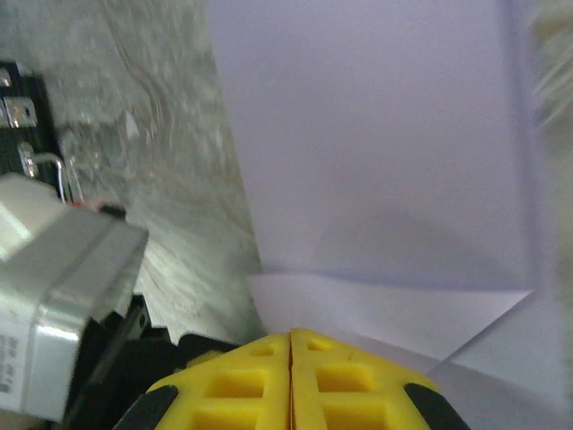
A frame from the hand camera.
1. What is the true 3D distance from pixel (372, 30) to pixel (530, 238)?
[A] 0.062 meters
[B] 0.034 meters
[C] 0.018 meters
[A]
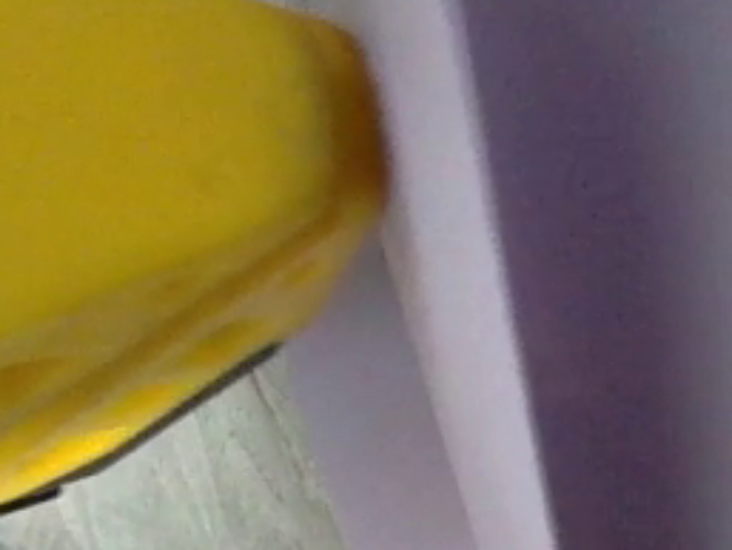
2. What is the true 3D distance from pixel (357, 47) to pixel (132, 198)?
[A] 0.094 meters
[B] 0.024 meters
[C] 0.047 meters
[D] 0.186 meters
[B]
